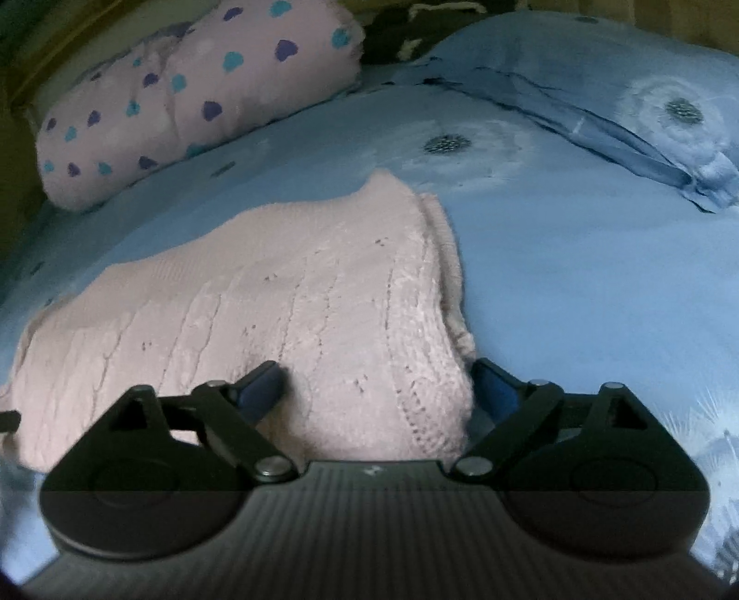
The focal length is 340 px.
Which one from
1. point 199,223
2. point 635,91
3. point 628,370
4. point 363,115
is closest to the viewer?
point 628,370

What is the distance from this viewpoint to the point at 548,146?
28.0 cm

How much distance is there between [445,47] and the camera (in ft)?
1.803

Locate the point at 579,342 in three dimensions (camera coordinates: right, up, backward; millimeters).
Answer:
(96, -25, -140)

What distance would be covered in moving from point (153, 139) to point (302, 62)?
0.353 meters

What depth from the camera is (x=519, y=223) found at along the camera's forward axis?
213 mm

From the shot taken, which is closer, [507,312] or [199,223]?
[507,312]

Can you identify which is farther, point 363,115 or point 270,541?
point 363,115

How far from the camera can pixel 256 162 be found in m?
0.474

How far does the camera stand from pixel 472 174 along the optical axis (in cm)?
27.3

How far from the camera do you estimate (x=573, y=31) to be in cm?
34.6

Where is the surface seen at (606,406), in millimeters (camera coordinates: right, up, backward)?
(60, -30, -71)

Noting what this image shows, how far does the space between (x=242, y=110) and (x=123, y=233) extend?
335 mm

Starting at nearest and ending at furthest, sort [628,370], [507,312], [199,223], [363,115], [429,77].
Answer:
[628,370]
[507,312]
[199,223]
[363,115]
[429,77]

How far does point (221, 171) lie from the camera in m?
0.515

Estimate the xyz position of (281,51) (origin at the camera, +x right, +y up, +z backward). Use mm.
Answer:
(-178, 450, -519)

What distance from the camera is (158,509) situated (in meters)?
0.039

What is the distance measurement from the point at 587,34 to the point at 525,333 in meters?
0.488

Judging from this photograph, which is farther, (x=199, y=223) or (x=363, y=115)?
(x=363, y=115)

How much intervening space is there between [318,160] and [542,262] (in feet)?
0.963

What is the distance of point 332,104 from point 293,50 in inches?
5.54

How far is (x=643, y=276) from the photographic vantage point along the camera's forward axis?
0.153m

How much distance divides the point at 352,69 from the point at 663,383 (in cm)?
71.9
